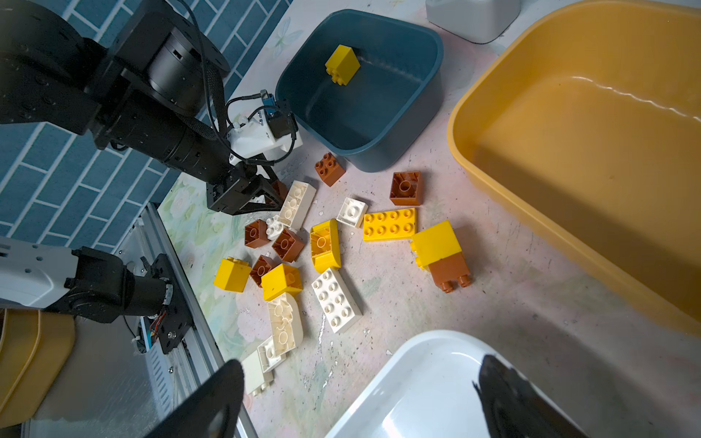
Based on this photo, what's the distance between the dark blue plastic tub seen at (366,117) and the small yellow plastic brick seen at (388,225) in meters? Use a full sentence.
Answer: Taking depth into account, the dark blue plastic tub seen at (366,117) and the small yellow plastic brick seen at (388,225) are 0.172 meters apart.
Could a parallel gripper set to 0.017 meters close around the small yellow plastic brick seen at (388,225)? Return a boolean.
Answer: False
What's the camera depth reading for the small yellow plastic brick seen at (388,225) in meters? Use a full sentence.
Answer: The photo places the small yellow plastic brick seen at (388,225) at a depth of 0.288 meters.
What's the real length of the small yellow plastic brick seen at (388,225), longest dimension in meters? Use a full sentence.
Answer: Judging from the image, the small yellow plastic brick seen at (388,225) is about 0.061 meters long.
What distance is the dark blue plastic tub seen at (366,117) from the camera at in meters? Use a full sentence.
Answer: In camera coordinates, the dark blue plastic tub seen at (366,117) has a depth of 0.367 meters.
